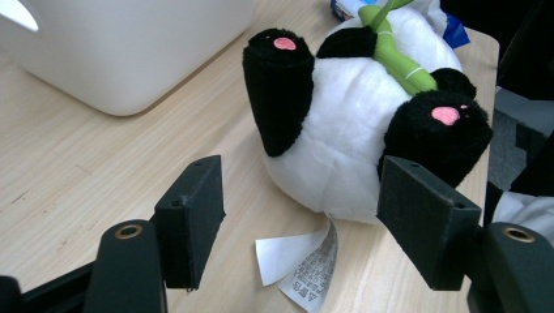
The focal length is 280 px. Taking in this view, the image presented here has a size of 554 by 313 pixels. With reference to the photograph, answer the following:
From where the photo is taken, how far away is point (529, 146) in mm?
1265

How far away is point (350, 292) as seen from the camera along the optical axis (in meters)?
0.20

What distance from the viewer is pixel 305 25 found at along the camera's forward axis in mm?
423

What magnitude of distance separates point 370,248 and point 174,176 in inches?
6.88

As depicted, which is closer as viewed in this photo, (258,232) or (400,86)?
(400,86)

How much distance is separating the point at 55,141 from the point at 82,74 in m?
0.07

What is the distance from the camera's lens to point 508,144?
1.27 m

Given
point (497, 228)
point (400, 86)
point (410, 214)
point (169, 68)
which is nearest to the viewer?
point (497, 228)

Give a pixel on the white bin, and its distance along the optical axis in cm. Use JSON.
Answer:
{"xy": [119, 54], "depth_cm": 22.1}

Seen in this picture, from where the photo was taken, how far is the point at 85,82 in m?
0.23

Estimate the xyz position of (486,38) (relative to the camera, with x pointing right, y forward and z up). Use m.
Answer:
(0.349, 0.464, 0.195)

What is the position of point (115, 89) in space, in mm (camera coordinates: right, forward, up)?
(-137, 241, 57)

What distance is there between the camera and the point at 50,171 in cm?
23.6

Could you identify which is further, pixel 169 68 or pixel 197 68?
pixel 197 68

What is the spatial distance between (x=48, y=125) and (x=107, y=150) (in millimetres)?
66

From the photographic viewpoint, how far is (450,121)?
141 mm

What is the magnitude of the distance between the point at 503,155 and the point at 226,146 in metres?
1.42

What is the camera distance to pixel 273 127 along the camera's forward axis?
0.19 meters
